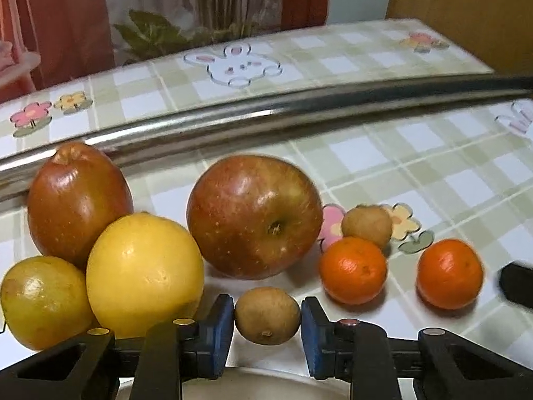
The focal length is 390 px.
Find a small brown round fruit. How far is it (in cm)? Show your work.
Location: (267, 315)
Opposite edges: (268, 286), (268, 345)
Apparent span = 345 - 286 = 59 px
Actual span ≈ 2.2 cm
Depth = focal length * actual span / apparent span = 390 * 2.2 / 59 = 14.5 cm
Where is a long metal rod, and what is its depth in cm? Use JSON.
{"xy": [220, 122], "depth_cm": 24.8}
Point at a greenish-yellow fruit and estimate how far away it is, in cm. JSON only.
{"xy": [46, 301], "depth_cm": 14.2}
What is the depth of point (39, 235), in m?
0.17
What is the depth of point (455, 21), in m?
0.45
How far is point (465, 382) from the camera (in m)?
0.07
